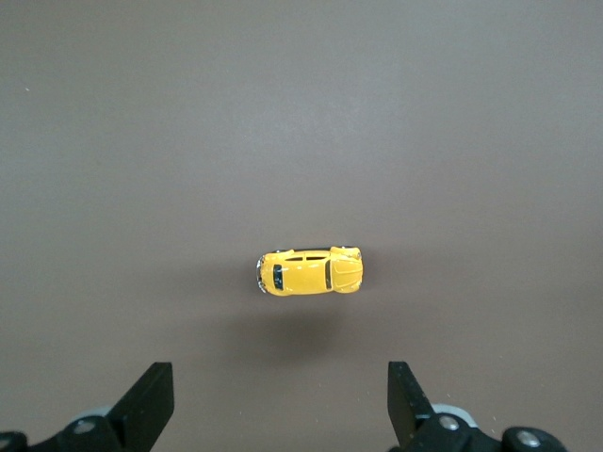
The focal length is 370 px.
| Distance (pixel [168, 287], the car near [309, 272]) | 15.7 cm |
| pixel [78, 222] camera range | 38.4 cm |
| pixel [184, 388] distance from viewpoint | 40.6 cm |
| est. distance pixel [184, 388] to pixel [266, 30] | 39.1 cm |
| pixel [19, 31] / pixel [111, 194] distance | 18.0 cm |
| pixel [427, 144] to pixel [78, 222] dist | 37.5 cm |
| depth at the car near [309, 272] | 36.0 cm |
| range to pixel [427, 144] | 37.7 cm |
